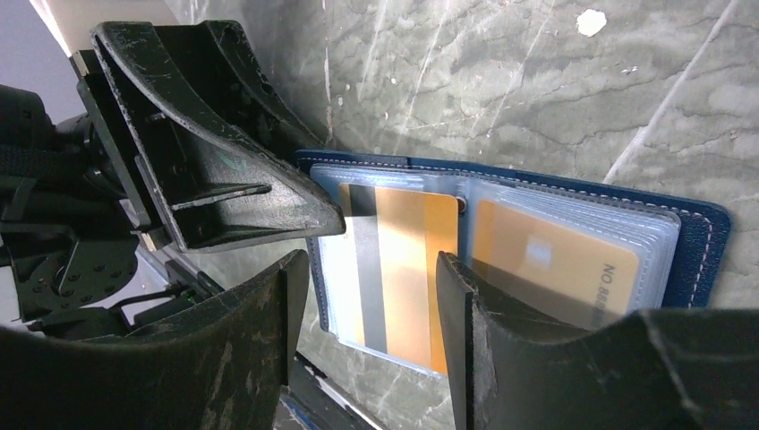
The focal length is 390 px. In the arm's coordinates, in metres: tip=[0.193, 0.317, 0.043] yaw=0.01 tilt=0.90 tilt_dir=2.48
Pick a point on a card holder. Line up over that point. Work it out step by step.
Card holder: pixel (688, 219)
Spot straight below the gripper: (402, 247)
Offset right in the picture ~ 0.088 m
Offset up in the picture ~ 0.033 m
Picture right, in the arm's axes = (cos(yaw), sin(yaw)) = (cos(0.01), sin(0.01)) = (1.000, 0.010)
Picture up, in the arm's axes = (-sin(yaw), cos(yaw)) = (-0.010, 1.000)
Move = offset right * picture right + offset up * picture up = 0.088 * (1.000, 0.010) + 0.033 * (-0.010, 1.000) = (0.088, 0.034) m
Target = tip + move = (0.193, 0.317) + (0.088, 0.034) = (0.281, 0.351) m
Distance to move = sqrt(0.088**2 + 0.034**2) = 0.094 m
Lined up to begin with (within 0.02 m)? 0.094 >= 0.02, so no
